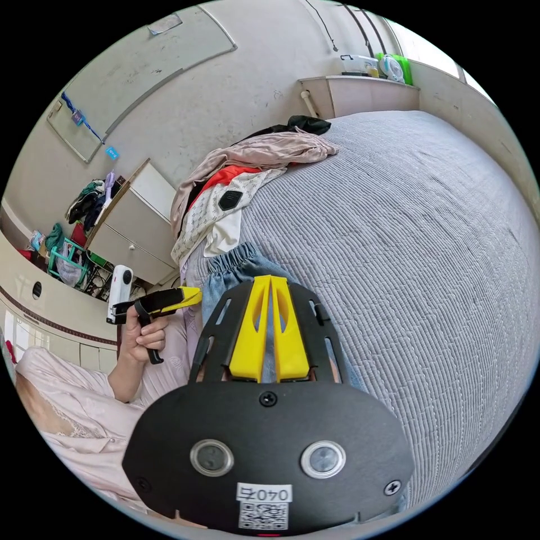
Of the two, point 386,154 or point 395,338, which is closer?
point 395,338

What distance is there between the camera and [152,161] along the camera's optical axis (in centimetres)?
70.5

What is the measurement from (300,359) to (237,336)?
0.103ft

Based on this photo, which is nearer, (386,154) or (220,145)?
(386,154)

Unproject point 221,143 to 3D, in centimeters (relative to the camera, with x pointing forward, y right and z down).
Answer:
(80.8, -32.9, -87.5)

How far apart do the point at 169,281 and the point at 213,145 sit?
1.013m

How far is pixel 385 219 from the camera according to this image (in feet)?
0.807

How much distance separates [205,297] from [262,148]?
431 millimetres

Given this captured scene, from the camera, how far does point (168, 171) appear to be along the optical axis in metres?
0.815

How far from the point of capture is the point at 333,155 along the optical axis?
1.233ft

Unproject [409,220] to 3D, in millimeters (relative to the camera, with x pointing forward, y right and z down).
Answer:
(226, 269, -107)

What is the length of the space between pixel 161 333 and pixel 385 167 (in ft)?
2.046

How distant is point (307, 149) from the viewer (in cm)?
35.6

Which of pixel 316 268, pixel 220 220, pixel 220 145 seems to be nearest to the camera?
pixel 316 268

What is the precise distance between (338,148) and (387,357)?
0.548 metres

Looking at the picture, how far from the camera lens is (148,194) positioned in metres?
0.594

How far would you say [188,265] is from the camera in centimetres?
37.9

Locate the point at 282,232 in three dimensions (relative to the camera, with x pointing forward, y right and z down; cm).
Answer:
(30.3, 2.2, -8.4)

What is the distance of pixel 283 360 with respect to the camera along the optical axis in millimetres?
62

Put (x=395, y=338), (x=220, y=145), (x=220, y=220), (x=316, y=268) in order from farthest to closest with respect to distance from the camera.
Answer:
(x=220, y=145), (x=220, y=220), (x=316, y=268), (x=395, y=338)

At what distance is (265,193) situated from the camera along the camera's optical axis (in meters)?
0.377

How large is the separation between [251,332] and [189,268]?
0.336 metres

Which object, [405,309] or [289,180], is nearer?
[405,309]
